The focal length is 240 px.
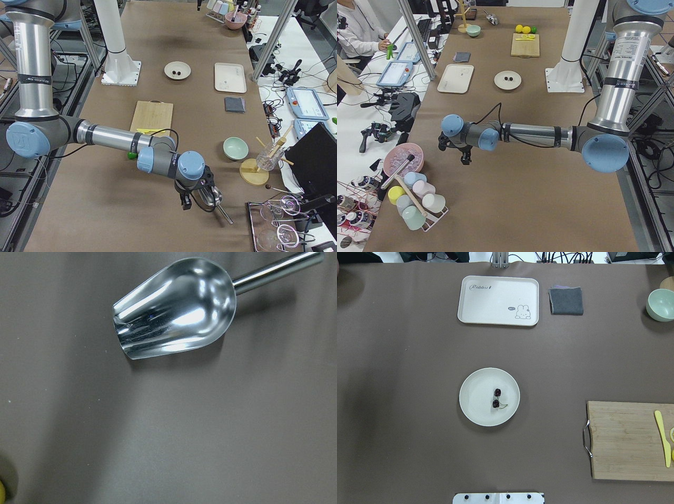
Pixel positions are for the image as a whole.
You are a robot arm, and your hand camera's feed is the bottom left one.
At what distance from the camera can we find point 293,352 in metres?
0.304

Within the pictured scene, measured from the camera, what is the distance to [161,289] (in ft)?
0.928

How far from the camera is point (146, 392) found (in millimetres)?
312

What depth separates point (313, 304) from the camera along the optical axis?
0.985 feet

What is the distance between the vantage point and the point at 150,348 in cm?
29.5

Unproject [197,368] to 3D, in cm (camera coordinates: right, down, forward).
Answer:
(3.6, -1.1, 30.8)

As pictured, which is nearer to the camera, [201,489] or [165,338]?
[165,338]

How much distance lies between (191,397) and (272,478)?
0.483ft

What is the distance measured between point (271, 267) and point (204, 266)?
70mm

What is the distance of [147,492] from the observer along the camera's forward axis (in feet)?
1.040

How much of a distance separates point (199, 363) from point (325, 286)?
181 mm

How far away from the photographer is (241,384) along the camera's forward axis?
307 mm

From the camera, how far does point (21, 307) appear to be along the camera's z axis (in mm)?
312

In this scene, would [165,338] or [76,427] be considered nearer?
[165,338]

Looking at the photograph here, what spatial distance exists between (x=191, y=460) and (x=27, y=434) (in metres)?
0.217

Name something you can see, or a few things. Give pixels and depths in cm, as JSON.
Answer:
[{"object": "metal scoop", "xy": [176, 307], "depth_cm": 28.5}]

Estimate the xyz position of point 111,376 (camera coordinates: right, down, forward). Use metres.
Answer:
(-0.073, -0.001, 0.312)
